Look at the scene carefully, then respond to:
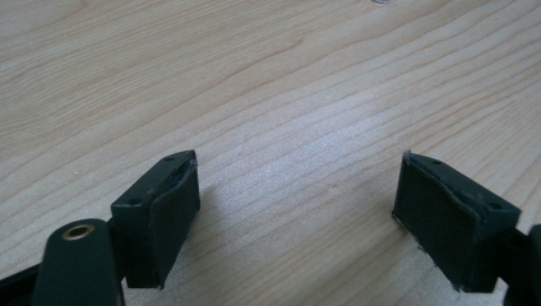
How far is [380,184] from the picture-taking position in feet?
0.363

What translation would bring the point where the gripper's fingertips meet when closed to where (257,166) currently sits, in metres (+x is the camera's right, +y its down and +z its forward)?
(-0.015, -0.002, 0.001)

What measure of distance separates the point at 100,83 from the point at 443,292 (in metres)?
0.169

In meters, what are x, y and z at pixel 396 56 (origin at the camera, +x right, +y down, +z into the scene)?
(0.065, -0.050, 0.143)

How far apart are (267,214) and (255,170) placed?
0.062 ft

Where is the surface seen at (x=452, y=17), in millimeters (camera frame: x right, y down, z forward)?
(104, -78, 157)

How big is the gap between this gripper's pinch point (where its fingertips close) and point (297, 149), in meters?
0.010

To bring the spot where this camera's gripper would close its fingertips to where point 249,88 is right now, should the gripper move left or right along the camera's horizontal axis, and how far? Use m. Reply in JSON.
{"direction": "left", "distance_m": 0.020}

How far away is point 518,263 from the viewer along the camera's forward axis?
0.189 feet

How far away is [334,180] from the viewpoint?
11.2cm

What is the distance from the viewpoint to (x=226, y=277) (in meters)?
0.095

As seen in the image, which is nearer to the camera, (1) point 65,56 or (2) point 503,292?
(2) point 503,292

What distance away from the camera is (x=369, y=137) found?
12.1 cm

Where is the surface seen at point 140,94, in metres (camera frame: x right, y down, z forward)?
(-0.062, -0.028, 0.131)

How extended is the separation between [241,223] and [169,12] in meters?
0.131

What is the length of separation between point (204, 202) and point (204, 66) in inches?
2.78

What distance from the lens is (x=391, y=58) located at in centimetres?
14.2

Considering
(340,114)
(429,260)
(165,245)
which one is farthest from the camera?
(340,114)

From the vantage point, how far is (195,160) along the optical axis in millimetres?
87

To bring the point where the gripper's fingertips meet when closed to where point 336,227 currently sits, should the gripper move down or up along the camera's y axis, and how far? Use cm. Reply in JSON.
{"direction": "down", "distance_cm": 2.0}

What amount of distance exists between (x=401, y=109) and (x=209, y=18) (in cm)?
11.4

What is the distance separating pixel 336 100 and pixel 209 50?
0.071 meters

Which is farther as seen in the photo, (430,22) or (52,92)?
(430,22)

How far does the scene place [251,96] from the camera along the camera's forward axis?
131mm

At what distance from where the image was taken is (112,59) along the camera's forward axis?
142 millimetres

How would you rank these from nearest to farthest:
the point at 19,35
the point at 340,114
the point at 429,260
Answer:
the point at 429,260 < the point at 340,114 < the point at 19,35

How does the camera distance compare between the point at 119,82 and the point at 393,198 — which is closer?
the point at 393,198
